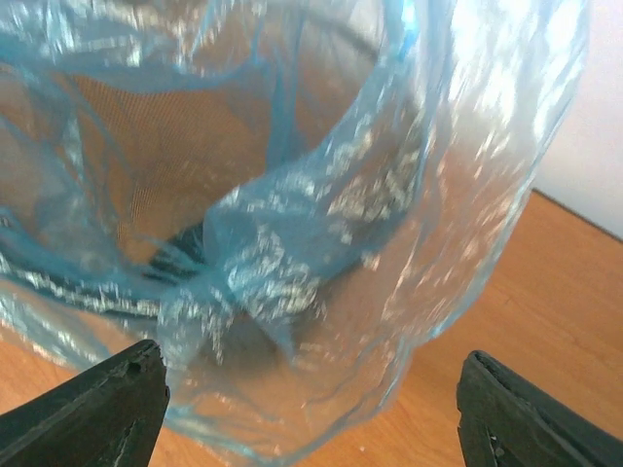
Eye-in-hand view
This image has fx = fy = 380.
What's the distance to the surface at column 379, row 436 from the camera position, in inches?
Depth: 14.5 in.
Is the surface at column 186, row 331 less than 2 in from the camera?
Nope
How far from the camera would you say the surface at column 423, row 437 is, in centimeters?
About 37.3 cm.
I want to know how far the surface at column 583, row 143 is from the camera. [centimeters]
Looks like 51.3 cm.
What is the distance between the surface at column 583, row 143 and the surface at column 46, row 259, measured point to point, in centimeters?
About 61.3 cm.
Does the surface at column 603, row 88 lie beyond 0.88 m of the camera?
Nope
